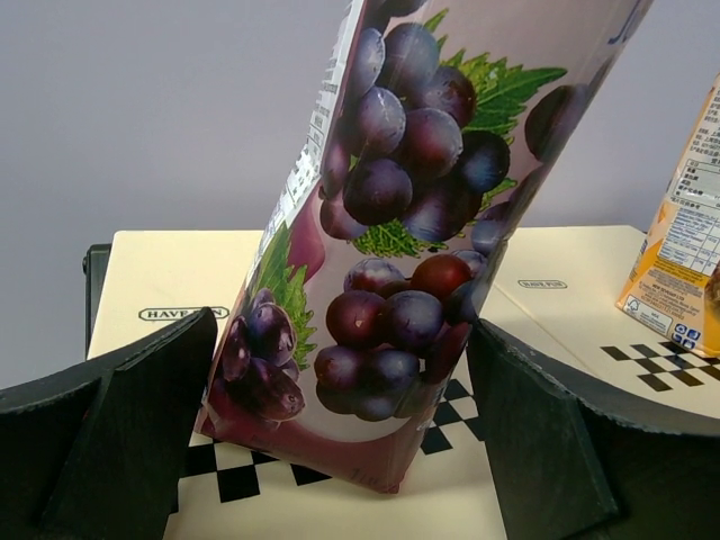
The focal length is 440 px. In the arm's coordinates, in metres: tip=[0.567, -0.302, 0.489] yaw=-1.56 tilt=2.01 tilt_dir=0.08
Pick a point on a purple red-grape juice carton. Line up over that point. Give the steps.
Purple red-grape juice carton: pixel (453, 101)
Where the gripper would land: (325, 423)
Error right in the picture ≈ 0.017 m
Error up in the picture ≈ -0.022 m (measured in the arm's xy plane; from this camera angle, the point appears above the landing spot)
Picture right, in the arm's axes = (cos(yaw), sin(yaw)) = (cos(-1.56), sin(-1.56)) = (0.011, -1.000)
Picture up, in the arm's axes = (-sin(yaw), cos(yaw)) = (1.000, 0.011)
Move = error right * picture right + error up * picture up = 0.017 * (0.011, -1.000) + (-0.022) * (1.000, 0.011) = (-0.022, -0.017) m
New position = tip + move = (0.567, -0.302) + (-0.022, -0.017) = (0.545, -0.319) m
Length of the move = sqrt((-0.022)^2 + (-0.017)^2) = 0.028 m
Lined up already (within 0.02 m)? 0.028 >= 0.02, so no
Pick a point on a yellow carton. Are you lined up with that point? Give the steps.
Yellow carton: pixel (671, 293)
Where the gripper would land: (325, 423)
Error right in the picture ≈ 0.198 m
Error up in the picture ≈ 0.107 m
Picture right, in the arm's axes = (cos(yaw), sin(yaw)) = (cos(-1.56), sin(-1.56)) = (0.011, -1.000)
Picture up, in the arm's axes = (-sin(yaw), cos(yaw)) = (1.000, 0.011)
Move = error right * picture right + error up * picture up = 0.198 * (0.011, -1.000) + 0.107 * (1.000, 0.011) = (0.109, -0.197) m
New position = tip + move = (0.567, -0.302) + (0.109, -0.197) = (0.676, -0.499) m
Length of the move = sqrt(0.109^2 + (-0.197)^2) = 0.225 m
Lined up (within 0.02 m)? 0.225 >= 0.02, so no
